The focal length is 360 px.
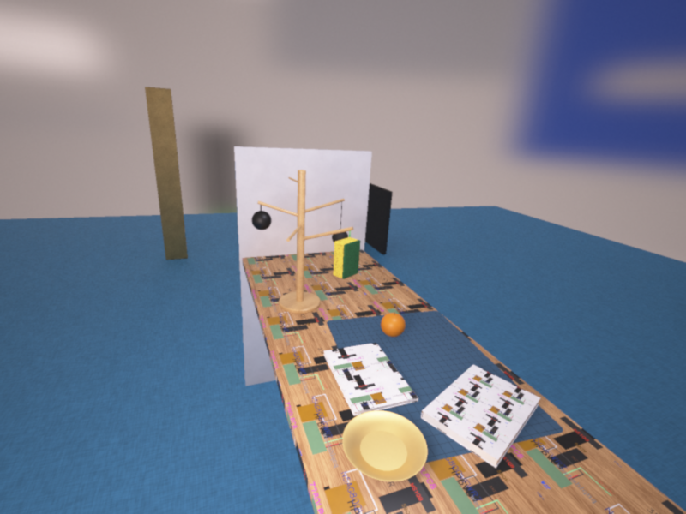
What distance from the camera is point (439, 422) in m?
0.701

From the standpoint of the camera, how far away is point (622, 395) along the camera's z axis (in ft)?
6.056

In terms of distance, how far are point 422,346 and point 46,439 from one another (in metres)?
1.531

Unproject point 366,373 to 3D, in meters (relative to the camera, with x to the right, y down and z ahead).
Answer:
(0.055, 0.274, 0.837)

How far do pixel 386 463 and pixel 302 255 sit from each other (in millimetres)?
633

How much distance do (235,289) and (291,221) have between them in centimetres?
141.1

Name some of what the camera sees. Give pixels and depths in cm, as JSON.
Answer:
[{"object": "sponge", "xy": [346, 257], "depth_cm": 97.4}, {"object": "book", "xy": [482, 413], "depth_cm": 72.6}, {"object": "ball", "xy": [261, 220], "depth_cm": 101.9}]

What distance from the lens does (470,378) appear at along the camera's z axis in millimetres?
829

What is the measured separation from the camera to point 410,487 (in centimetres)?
58.8

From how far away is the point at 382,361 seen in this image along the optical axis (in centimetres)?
88.4

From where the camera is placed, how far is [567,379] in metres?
1.947

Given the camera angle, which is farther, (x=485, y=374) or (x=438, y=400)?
(x=485, y=374)

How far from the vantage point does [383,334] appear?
1.020 m

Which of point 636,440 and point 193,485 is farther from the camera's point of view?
point 636,440

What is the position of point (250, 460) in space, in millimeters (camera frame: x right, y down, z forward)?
(-354, 782, 1373)

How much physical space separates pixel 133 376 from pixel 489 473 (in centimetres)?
175.1

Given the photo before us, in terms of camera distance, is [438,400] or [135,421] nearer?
[438,400]

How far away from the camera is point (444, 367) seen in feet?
2.931
